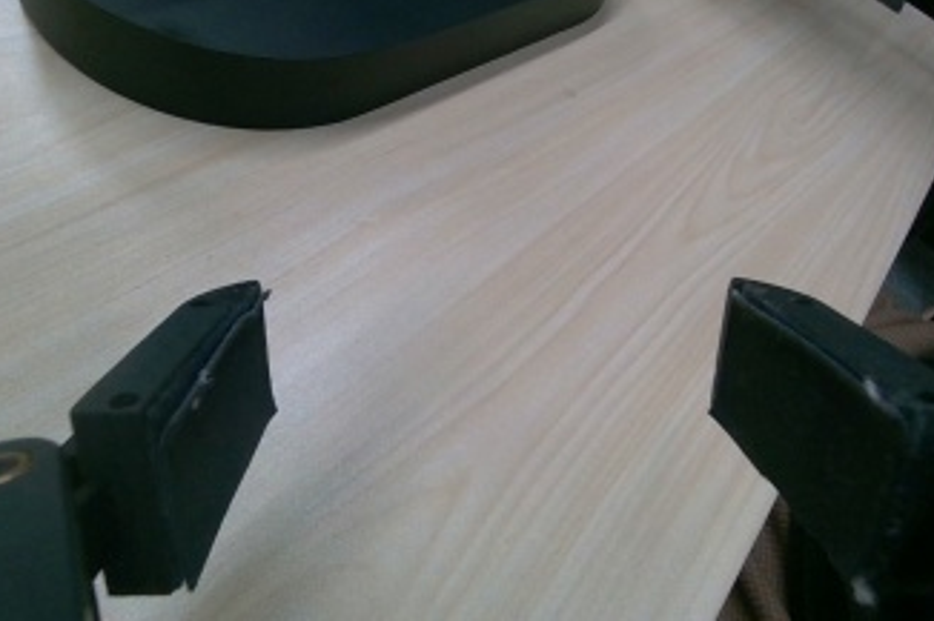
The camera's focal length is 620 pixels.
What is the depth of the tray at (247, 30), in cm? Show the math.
Real size ≈ 20.1 cm
Opposite edges: (41, 31), (551, 31)
Size in the image = 551 - 41 = 510 px
Distance from the camera = focal length * real size / size in the image = 620 * 20.1 / 510 = 24.4 cm
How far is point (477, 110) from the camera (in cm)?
24.7
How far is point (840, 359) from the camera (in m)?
0.072
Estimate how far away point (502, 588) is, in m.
0.149
